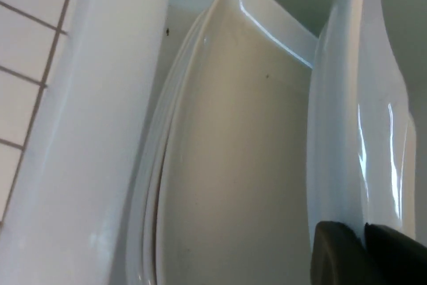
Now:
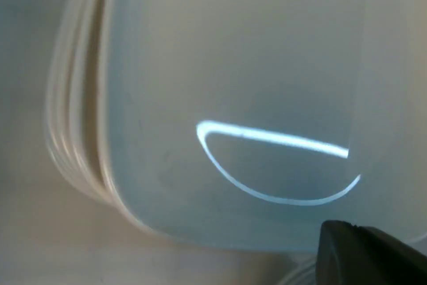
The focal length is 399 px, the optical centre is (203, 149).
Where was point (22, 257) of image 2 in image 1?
out of view
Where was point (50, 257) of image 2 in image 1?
out of view
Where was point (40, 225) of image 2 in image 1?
out of view
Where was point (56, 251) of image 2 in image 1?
out of view
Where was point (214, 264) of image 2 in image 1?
out of view
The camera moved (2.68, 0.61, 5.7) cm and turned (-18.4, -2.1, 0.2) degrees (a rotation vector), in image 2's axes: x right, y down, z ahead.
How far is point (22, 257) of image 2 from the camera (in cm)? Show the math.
Match in image 1: out of view, so can't triangulate
Depth ≈ 17.7 cm
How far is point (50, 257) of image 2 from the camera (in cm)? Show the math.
Match in image 1: out of view, so can't triangulate
Depth ≈ 18.3 cm
